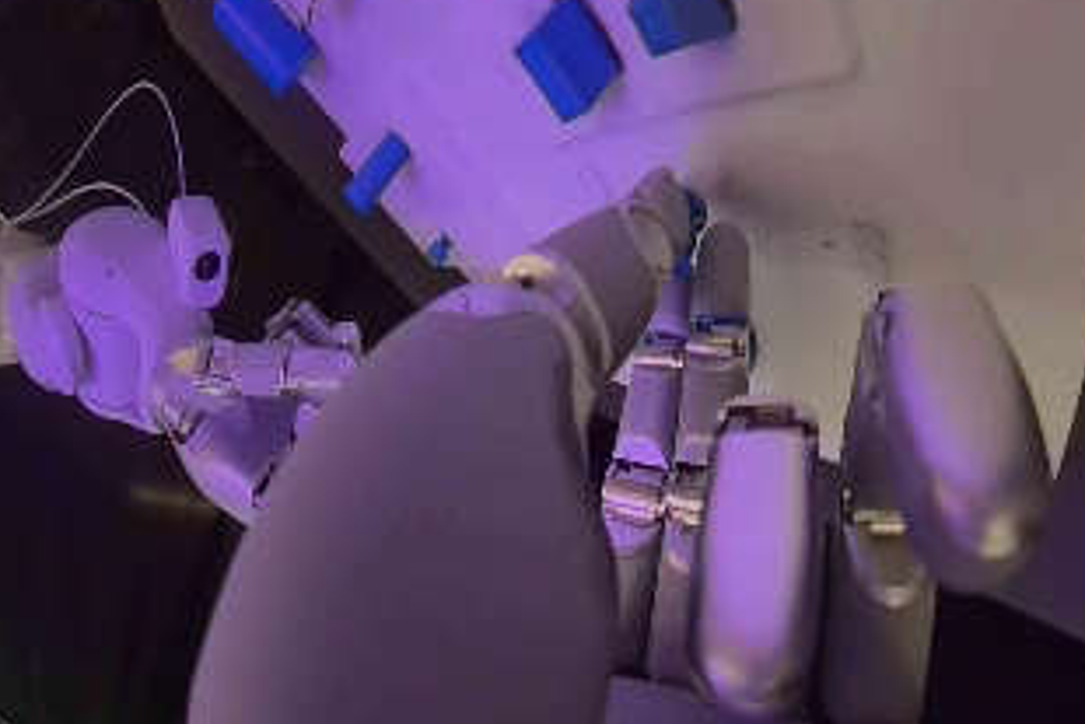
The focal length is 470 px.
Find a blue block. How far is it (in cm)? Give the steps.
Location: (568, 54)
Edge pixels: (544, 18), (597, 97)
Span in the image = sqrt((597 - 544)**2 + (97 - 18)**2) = 95 px
Physical span ~ 2.0 cm
Distance = focal length * physical span / span in the image = 470 * 2.0 / 95 = 9.9 cm
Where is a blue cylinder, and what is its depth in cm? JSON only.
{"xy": [390, 159], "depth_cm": 21.8}
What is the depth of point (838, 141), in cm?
9.4
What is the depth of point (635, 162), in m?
0.150
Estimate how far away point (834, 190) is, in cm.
10.4
